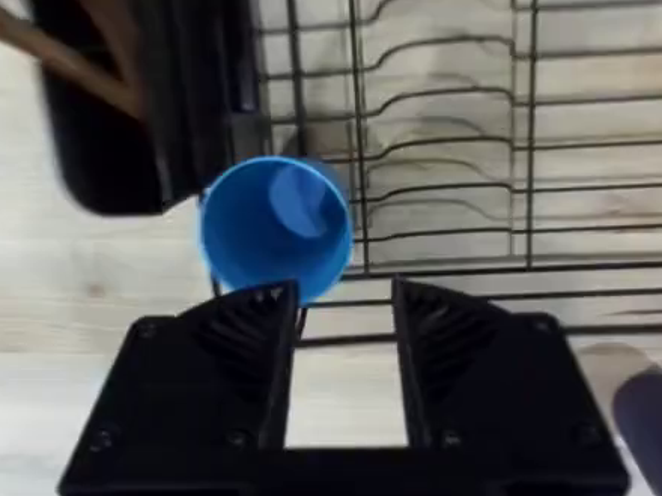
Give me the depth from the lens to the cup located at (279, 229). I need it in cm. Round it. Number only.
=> 36
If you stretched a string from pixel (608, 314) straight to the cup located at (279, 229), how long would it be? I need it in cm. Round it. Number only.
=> 24
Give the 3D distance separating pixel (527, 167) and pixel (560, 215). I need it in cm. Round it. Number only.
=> 4
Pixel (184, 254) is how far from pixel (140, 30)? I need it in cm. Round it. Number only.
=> 20
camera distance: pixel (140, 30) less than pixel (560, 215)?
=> Yes.
